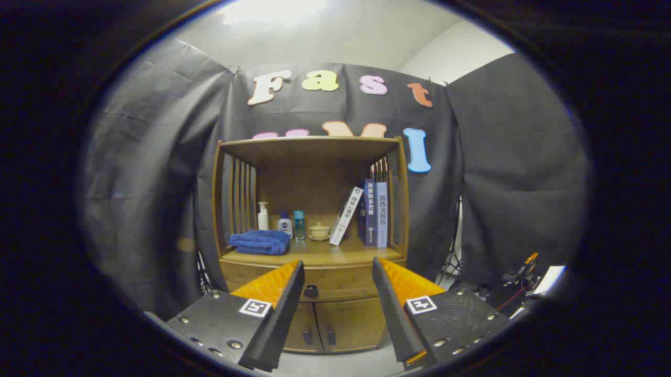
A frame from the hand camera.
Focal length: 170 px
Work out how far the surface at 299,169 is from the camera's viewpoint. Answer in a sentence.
The surface at 299,169 sits about 77.6 centimeters away.

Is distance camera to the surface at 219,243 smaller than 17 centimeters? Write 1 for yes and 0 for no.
0

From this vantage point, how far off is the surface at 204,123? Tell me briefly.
66.5 centimeters from the camera.

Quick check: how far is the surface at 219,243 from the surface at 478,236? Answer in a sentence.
I'd say 134.2 centimeters.

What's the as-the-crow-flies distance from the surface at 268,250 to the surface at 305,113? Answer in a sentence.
It comes to 80.8 centimeters.

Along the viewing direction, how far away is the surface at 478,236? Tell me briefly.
82.3 centimeters or so.

